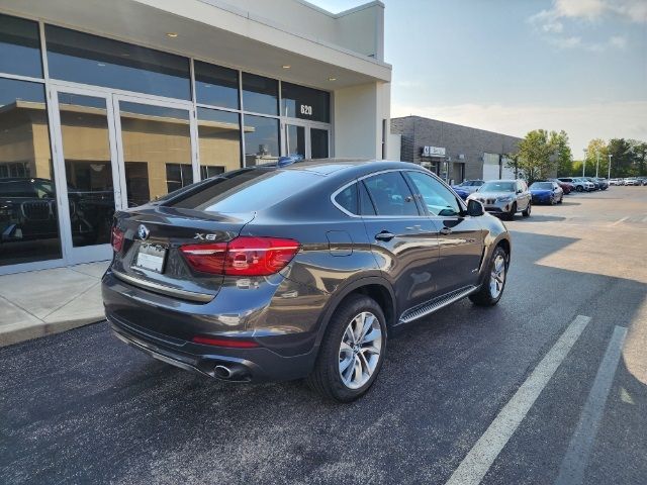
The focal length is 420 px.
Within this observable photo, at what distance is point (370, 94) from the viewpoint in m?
11.7

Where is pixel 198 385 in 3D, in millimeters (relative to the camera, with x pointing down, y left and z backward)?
(1131, 987, -3328)

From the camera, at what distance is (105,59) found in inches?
303

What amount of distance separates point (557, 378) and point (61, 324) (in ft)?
15.9

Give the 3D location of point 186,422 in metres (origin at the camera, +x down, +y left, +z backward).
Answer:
(1.21, 0.92, -2.83)

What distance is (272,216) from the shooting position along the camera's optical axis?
2.65 metres

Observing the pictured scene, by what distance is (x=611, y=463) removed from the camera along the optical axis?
7.97 ft

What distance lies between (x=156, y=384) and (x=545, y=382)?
309cm

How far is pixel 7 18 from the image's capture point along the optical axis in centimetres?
662

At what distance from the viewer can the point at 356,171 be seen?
336 cm

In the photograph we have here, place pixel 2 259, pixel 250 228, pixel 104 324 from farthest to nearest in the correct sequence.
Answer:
pixel 2 259
pixel 104 324
pixel 250 228

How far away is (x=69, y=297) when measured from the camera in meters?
5.42

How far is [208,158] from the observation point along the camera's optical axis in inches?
378

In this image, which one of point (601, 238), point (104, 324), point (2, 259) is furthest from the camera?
point (601, 238)

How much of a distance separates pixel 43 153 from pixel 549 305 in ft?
26.5

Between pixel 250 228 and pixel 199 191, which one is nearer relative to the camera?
pixel 250 228

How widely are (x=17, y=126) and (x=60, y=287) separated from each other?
2.92 meters

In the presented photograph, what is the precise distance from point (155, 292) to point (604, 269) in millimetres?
7765

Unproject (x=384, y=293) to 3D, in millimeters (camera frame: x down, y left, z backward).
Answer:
(400, -479, -3299)

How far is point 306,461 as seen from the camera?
2463 millimetres

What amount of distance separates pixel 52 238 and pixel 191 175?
3034 mm

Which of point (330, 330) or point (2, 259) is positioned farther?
point (2, 259)
